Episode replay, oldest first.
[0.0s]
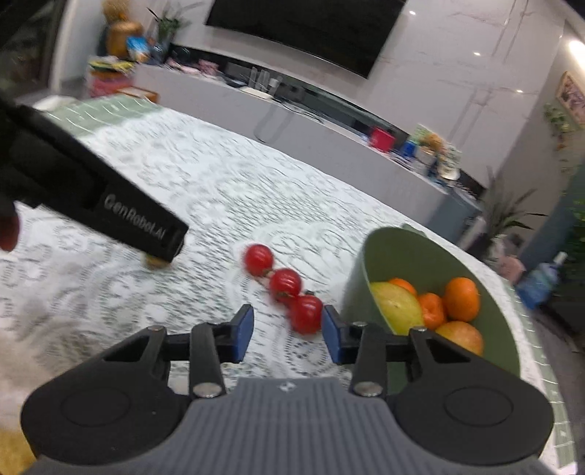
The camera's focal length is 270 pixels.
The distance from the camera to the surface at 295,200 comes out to 40.2 cm.
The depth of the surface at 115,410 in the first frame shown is 4.2 cm.
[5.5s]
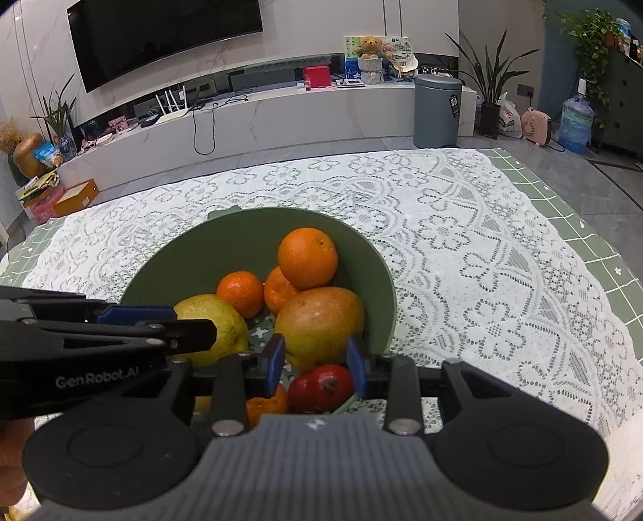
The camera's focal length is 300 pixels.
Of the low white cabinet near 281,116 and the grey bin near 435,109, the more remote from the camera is the low white cabinet.
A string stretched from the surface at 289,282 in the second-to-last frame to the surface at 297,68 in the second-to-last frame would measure 184.2 cm.
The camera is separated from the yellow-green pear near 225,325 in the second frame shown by 20.6 cm.
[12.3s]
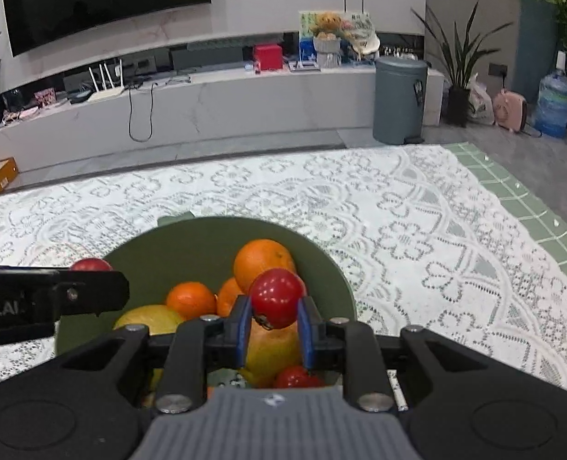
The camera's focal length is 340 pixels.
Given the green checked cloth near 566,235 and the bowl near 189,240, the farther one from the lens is the green checked cloth.
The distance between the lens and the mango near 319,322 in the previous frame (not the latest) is 19.6 cm.
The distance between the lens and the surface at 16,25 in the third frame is 125.0 cm.
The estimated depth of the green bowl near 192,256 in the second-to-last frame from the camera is 25.1 cm.
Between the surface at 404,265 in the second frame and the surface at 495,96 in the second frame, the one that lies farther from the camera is the surface at 495,96 in the second frame.
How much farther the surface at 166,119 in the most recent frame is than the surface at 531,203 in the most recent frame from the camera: 118.1 cm.
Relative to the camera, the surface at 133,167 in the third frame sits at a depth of 152.4 cm.
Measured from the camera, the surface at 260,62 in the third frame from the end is 161.4 cm away.
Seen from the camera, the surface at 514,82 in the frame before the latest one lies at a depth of 151.2 cm.
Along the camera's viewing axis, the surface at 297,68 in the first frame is 159.3 cm out.
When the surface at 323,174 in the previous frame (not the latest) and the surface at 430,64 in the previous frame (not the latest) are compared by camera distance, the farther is the surface at 430,64 in the previous frame (not the latest).
